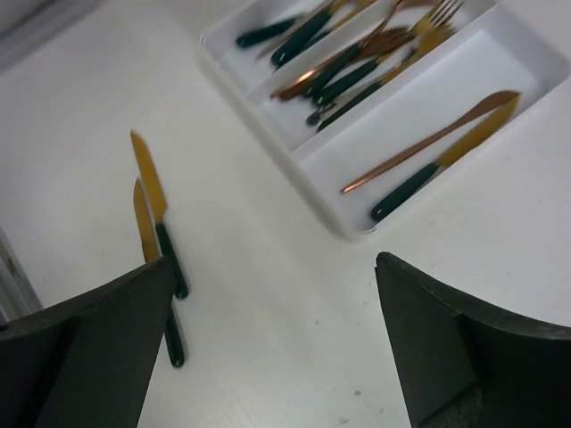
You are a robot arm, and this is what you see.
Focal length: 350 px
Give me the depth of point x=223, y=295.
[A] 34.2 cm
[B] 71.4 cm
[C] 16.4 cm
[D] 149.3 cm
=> [A] 34.2 cm
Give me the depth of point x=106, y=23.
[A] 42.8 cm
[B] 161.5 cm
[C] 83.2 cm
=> [A] 42.8 cm
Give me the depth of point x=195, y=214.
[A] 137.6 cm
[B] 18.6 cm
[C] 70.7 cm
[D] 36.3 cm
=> [D] 36.3 cm
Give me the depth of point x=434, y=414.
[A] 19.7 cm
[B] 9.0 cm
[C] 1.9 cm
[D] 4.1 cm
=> [B] 9.0 cm
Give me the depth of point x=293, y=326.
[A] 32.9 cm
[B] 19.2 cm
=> [A] 32.9 cm
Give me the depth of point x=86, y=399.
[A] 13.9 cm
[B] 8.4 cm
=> [B] 8.4 cm
